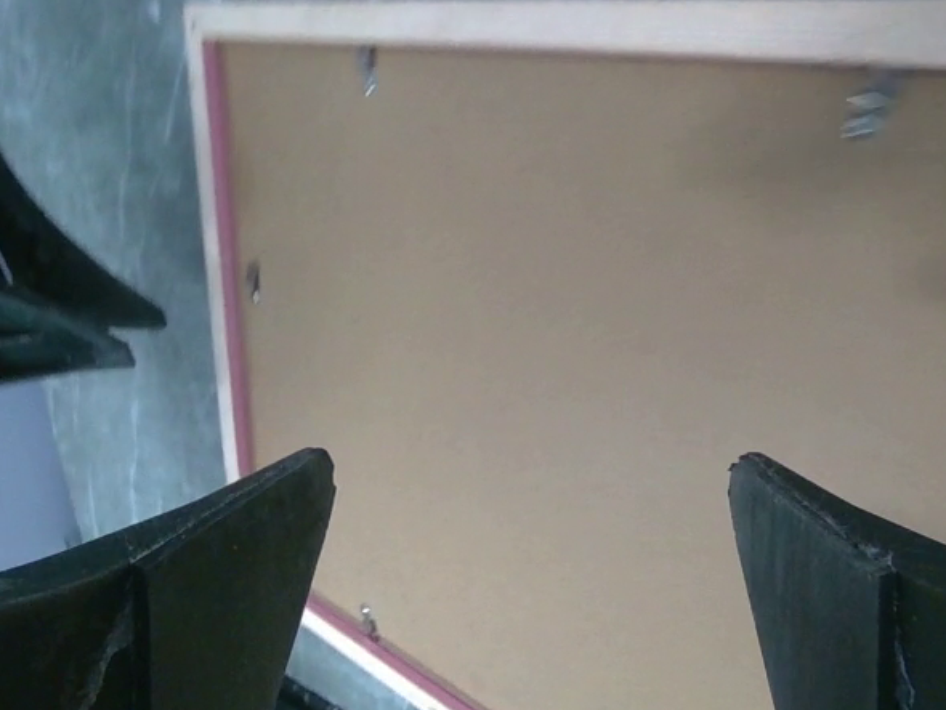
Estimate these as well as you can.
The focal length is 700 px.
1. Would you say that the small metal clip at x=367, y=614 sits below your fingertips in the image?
Yes
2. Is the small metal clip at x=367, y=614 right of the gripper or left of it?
Left
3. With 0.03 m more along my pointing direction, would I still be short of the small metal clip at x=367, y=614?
Yes
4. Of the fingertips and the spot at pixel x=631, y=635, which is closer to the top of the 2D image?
The fingertips
